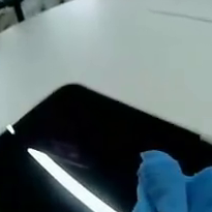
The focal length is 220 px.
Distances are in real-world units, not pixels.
> Next, the distance between the point at (x=18, y=52) and the point at (x=161, y=70).
About 323mm, straight-line.
> Next, the distance between the point at (x=206, y=103) and the blue cloth near (x=173, y=185).
About 124mm, straight-line.
> Next, the distance between the point at (x=70, y=201) and the point at (x=92, y=160).
About 38mm, straight-line.
